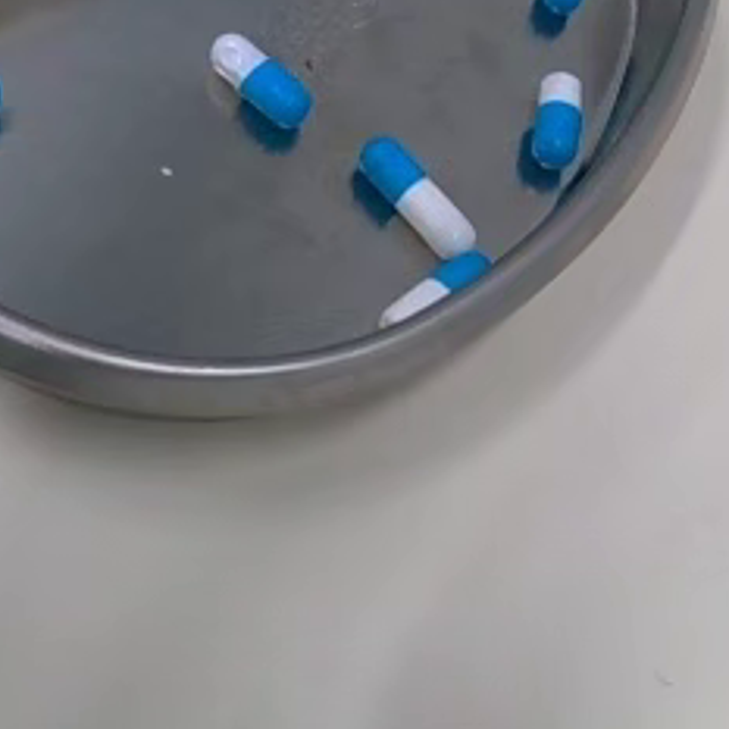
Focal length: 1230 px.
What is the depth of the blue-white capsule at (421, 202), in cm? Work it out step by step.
True size ≈ 2.4 cm
Edges: (368, 144), (465, 250)
Apparent size = √((465 - 368)² + (250 - 144)²) = 144 px
Depth = focal length × true size / apparent size = 1230 × 2.4 / 144 = 20.5 cm
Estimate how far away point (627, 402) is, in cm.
19.6
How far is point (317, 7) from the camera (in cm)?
22.5
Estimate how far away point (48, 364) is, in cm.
16.2
